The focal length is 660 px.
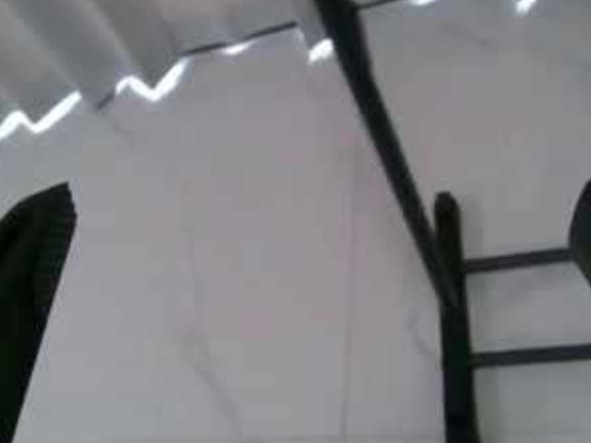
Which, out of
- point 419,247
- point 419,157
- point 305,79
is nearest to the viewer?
point 419,247

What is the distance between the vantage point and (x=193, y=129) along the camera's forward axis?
1.347 m

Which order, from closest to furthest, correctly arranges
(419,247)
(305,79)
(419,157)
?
(419,247), (419,157), (305,79)

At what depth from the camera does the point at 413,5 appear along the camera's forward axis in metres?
1.324

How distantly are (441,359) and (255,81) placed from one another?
76.5cm

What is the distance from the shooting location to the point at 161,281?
3.694 ft

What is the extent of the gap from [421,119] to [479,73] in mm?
135

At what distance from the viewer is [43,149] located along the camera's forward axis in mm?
1501

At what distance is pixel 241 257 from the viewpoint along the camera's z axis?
109.6 cm

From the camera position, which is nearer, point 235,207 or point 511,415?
point 511,415

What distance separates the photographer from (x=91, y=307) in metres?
1.152

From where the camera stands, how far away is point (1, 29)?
4.486 feet

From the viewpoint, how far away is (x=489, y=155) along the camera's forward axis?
40.76 inches

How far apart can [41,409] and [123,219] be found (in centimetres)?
38.4

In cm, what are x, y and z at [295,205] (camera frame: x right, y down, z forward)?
(-0.1, -2.8, 111.9)

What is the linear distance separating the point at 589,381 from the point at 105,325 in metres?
0.756

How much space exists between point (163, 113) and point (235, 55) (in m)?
0.208

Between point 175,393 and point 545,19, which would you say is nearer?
point 175,393

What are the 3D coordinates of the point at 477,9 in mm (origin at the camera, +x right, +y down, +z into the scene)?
(347, -405, 1250)

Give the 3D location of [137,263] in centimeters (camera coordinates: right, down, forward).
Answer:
(-28.8, 7.7, 117.5)

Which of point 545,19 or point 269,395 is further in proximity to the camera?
point 545,19

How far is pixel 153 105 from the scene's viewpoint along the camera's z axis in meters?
1.446

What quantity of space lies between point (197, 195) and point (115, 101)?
0.439 m
